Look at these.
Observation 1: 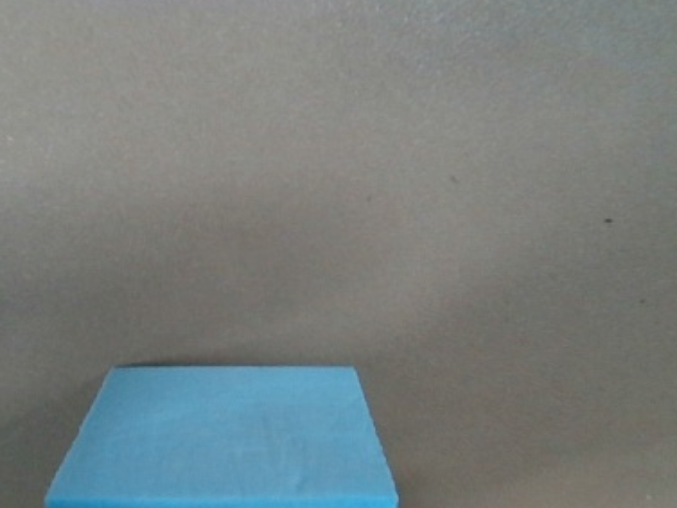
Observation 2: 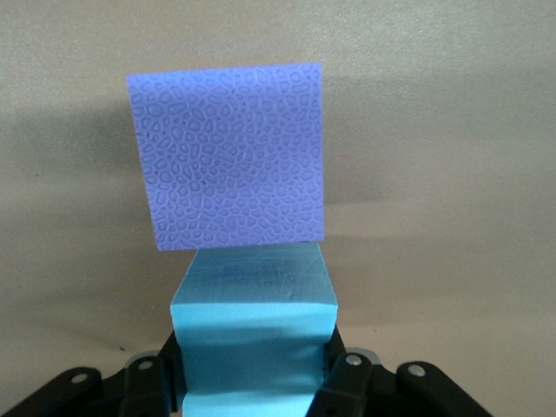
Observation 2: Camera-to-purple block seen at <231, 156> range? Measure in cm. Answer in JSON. {"estimate_cm": 10.8}
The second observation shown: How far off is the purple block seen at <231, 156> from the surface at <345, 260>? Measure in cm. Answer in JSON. {"estimate_cm": 11.1}
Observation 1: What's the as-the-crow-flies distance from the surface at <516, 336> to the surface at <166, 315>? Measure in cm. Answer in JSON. {"estimate_cm": 8.6}
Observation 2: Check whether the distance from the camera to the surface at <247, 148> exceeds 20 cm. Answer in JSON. {"estimate": false}
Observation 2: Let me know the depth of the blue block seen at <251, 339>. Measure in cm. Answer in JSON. {"estimate_cm": 12.3}
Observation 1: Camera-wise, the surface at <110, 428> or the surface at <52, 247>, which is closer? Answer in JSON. {"estimate": "surface at <110, 428>"}
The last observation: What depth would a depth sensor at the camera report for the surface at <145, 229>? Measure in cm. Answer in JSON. {"estimate_cm": 18.5}
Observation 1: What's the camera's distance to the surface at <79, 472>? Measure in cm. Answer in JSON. {"estimate_cm": 12.0}
